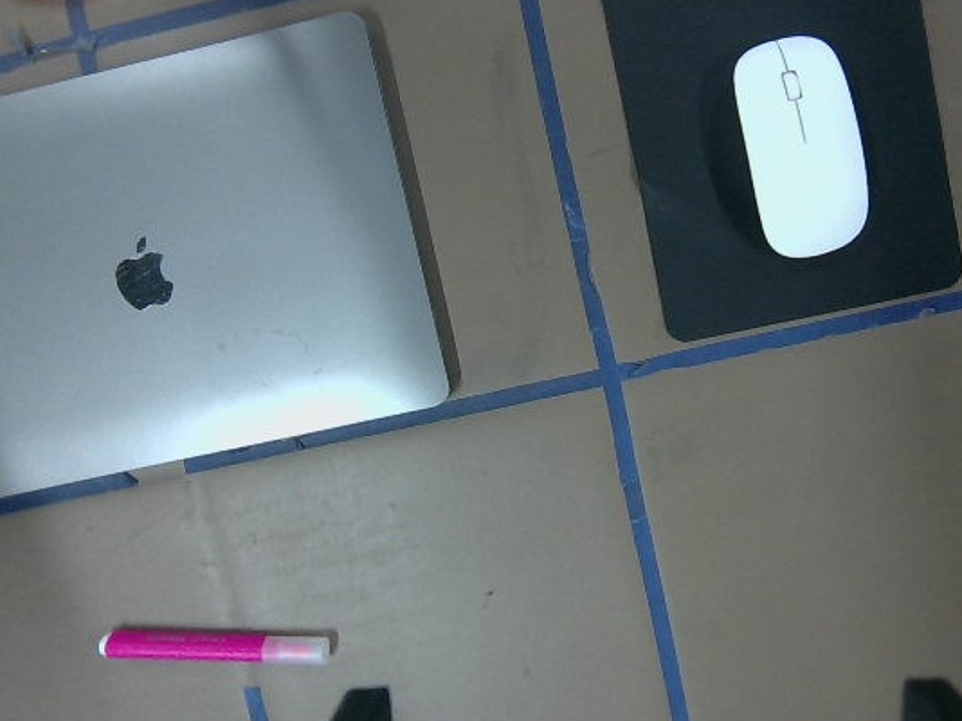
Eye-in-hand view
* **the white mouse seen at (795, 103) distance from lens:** 16.7 inches.
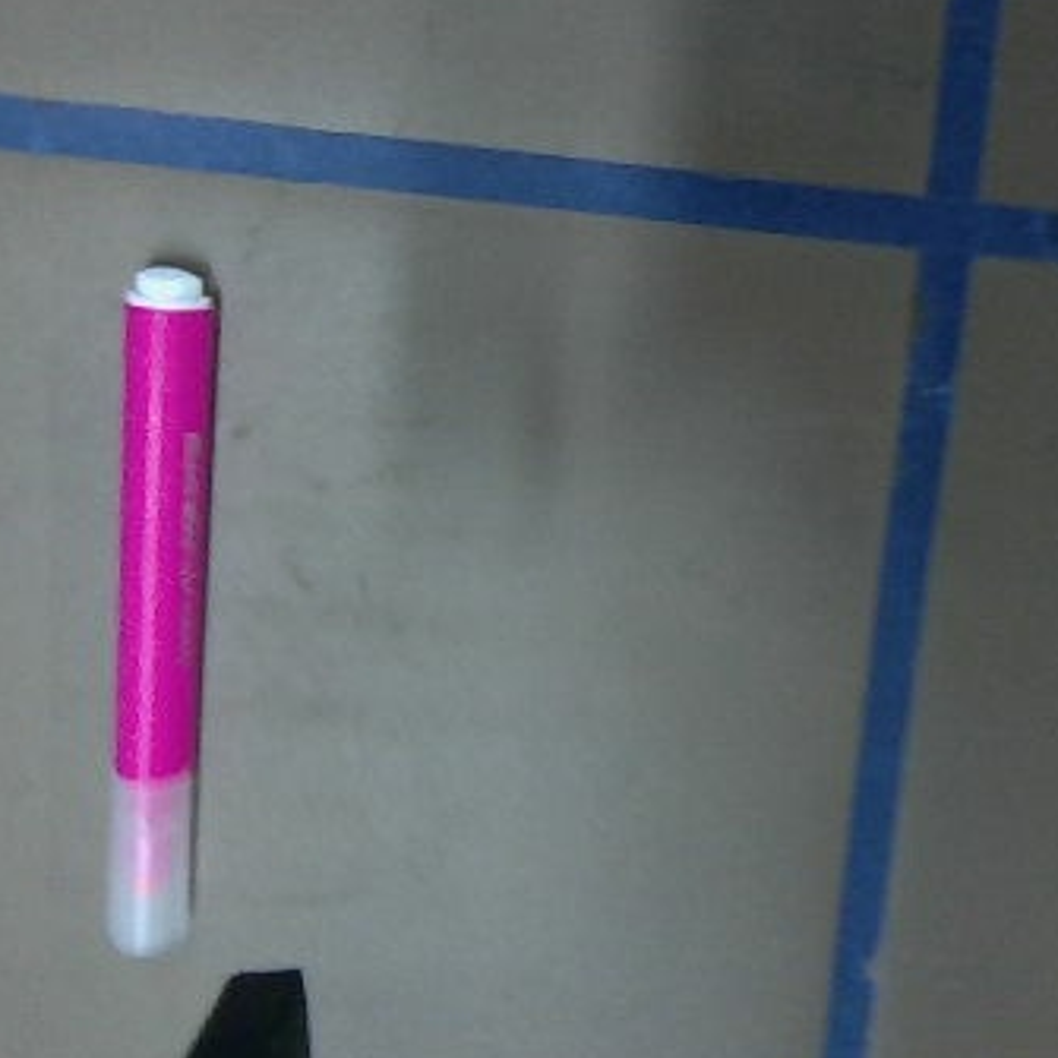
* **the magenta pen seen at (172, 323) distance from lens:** 10.3 inches.
